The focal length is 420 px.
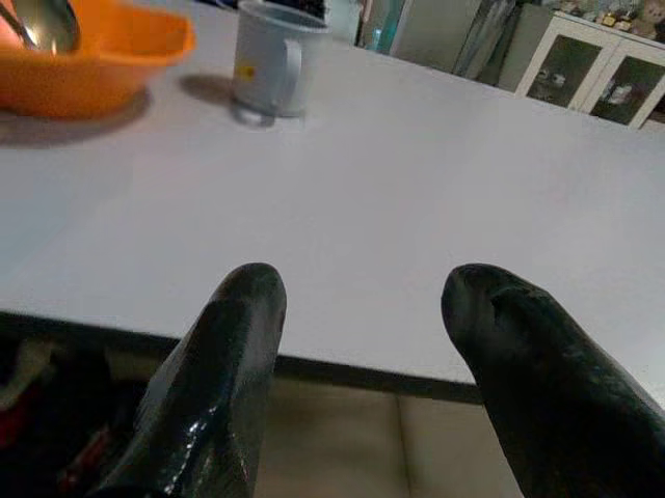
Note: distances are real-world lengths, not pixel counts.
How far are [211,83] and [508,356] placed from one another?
1.352 ft

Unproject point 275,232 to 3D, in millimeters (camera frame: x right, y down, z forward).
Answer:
(-33, -7, 246)

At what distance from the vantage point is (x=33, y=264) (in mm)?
183

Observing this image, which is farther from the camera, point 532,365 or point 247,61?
point 247,61

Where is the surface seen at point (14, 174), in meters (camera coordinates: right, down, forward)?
(-0.174, -0.038, 0.228)

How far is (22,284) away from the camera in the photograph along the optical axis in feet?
0.568

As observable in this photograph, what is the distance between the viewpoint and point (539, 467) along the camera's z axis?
67mm

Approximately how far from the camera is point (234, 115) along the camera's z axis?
36.5 centimetres

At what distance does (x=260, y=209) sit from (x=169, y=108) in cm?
14.9

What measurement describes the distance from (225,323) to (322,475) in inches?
33.88

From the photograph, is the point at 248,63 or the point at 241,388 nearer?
the point at 241,388

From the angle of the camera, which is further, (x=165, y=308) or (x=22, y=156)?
(x=22, y=156)

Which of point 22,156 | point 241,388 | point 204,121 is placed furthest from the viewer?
point 204,121

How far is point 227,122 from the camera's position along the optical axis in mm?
350

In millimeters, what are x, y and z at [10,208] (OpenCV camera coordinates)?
(-160, -18, 207)

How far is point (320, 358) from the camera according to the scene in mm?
183

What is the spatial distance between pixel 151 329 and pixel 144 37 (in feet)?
0.937

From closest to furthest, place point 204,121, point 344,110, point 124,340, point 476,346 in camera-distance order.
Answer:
point 476,346 < point 124,340 < point 204,121 < point 344,110

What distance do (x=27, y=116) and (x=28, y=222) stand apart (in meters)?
0.117

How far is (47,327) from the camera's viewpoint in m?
0.166

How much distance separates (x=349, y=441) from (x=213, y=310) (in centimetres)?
90.3

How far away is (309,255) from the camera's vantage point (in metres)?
0.237

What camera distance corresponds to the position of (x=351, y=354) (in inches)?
7.43
